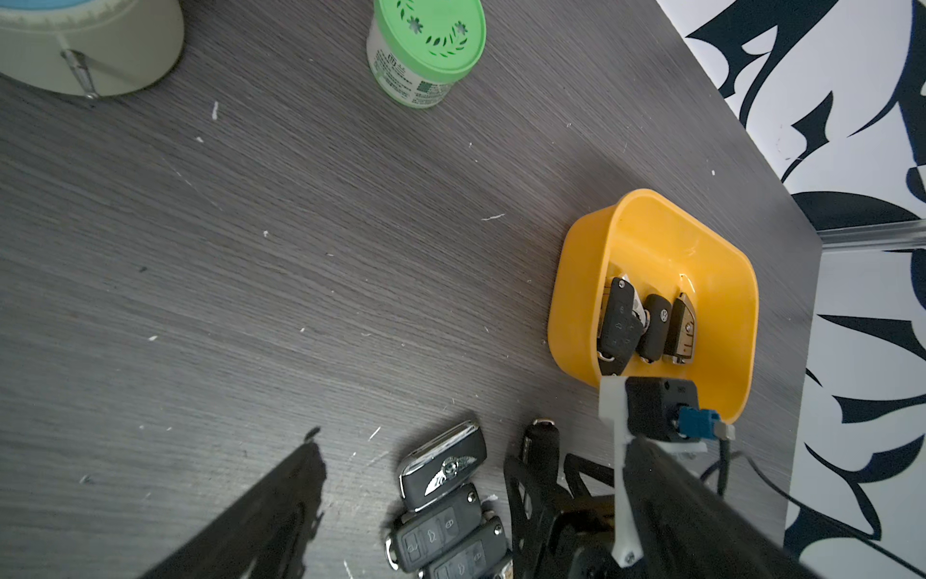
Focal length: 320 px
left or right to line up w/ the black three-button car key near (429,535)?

left

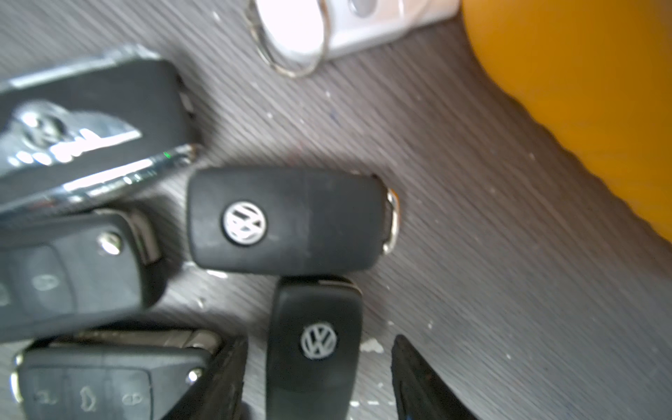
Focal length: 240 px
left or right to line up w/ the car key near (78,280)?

left

